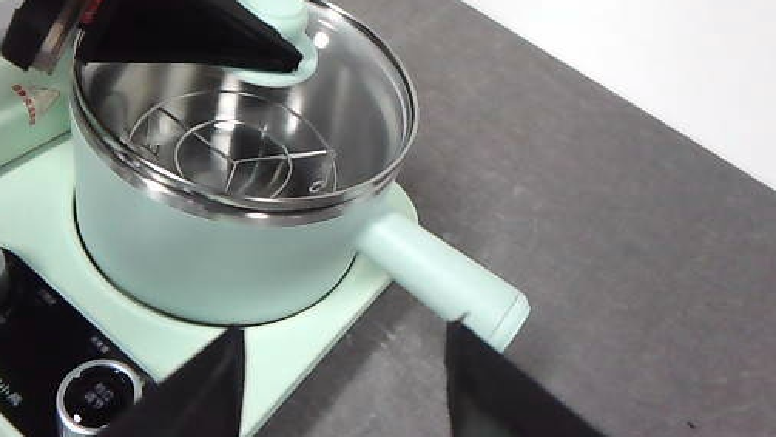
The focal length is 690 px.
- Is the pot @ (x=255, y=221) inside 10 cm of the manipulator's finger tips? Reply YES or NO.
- NO.
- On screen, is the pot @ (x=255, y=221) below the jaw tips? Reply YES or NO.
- NO.
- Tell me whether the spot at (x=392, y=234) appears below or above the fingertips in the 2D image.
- Above.
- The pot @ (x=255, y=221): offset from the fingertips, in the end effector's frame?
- Left: 3.6 cm; down: 4.3 cm; forward: 14.6 cm.
